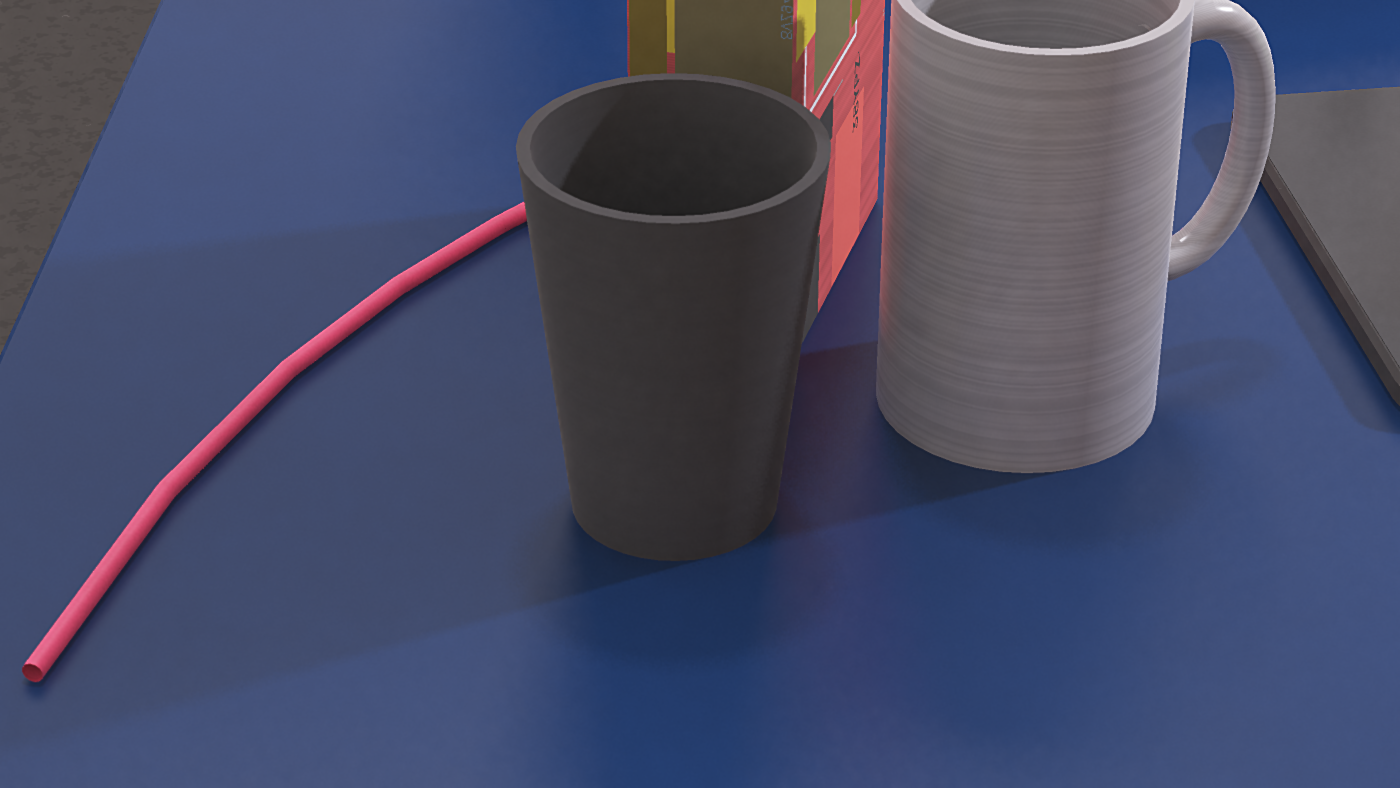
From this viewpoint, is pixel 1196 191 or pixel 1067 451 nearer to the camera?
pixel 1067 451

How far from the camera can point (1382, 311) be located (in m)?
0.78

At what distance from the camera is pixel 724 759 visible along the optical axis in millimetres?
643

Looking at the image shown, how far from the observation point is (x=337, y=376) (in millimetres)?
766

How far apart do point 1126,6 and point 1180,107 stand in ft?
0.12

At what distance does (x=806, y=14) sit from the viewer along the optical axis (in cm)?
72.5

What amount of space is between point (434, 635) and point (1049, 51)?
18.3cm

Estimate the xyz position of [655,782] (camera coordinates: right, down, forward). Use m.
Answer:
(-0.009, 0.079, 0.637)

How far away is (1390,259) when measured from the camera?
2.620ft

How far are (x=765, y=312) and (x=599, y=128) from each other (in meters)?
0.06

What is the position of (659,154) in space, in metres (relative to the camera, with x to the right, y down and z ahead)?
(-0.009, -0.054, 0.705)

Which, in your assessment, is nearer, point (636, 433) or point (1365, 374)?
point (636, 433)

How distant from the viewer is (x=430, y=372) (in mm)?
767

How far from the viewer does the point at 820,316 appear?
2.592 ft

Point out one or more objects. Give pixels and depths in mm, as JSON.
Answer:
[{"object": "cup", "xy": [673, 299], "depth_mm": 655}]

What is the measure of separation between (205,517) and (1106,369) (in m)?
0.21

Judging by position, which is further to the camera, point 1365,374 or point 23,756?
point 1365,374

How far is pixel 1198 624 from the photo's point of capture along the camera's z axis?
68.2 cm
